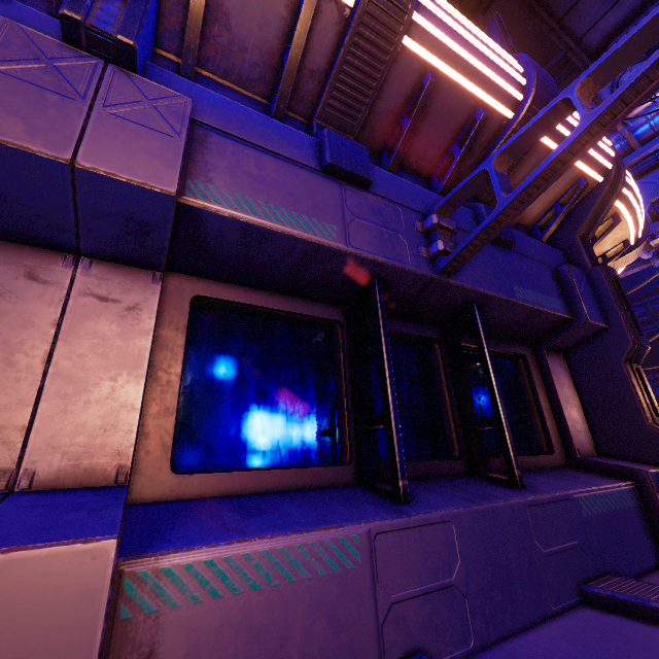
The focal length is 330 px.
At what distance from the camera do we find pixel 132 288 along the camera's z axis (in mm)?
1943

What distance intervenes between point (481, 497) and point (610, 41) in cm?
1227

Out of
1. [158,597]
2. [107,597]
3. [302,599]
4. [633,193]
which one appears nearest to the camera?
[107,597]

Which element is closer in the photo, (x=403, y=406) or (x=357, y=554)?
(x=357, y=554)

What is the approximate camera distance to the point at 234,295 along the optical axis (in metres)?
2.38

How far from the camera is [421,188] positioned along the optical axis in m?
3.12

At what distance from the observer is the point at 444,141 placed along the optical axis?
3297 mm

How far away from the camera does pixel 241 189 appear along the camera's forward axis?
208 centimetres

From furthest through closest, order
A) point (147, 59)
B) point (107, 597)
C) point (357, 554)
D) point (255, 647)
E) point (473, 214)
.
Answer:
point (473, 214)
point (147, 59)
point (357, 554)
point (255, 647)
point (107, 597)

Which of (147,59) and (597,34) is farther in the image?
(597,34)

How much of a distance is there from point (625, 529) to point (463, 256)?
2639 mm

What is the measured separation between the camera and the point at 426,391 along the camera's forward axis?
3.20 metres

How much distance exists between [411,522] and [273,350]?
1.47 metres

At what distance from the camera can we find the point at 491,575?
1935 millimetres

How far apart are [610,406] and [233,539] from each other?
4.20m

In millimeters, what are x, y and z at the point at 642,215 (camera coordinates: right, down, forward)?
(4713, -1716, 4969)

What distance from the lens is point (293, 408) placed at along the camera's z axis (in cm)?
248

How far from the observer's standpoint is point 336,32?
8.19 feet

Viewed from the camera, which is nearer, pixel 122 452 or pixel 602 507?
pixel 122 452

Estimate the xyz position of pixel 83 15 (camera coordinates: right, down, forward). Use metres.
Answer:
(-1.21, -1.55, 1.62)

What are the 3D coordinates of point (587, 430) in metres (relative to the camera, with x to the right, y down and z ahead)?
(2.96, 1.17, 3.79)

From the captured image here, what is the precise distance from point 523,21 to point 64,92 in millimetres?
78881

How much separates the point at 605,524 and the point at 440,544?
5.96 ft
